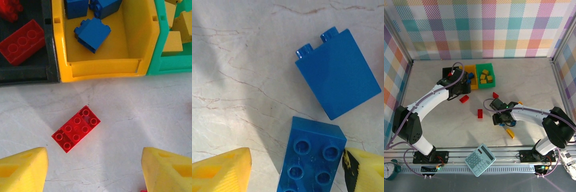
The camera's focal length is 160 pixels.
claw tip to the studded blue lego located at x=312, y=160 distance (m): 0.010
